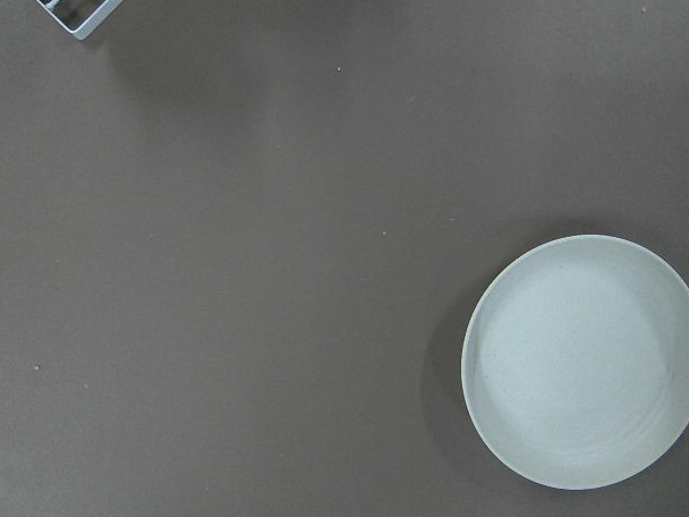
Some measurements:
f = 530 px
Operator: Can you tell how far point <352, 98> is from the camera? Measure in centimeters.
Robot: About 40.0 cm.
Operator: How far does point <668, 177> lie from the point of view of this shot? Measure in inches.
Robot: Point <668, 177> sits about 16.9 in away.
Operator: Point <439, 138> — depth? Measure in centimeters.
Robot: It's about 40.8 cm away.
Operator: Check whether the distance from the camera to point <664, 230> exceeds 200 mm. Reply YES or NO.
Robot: YES
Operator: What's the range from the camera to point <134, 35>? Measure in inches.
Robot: The depth is 15.1 in.
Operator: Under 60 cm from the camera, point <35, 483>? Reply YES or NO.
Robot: YES
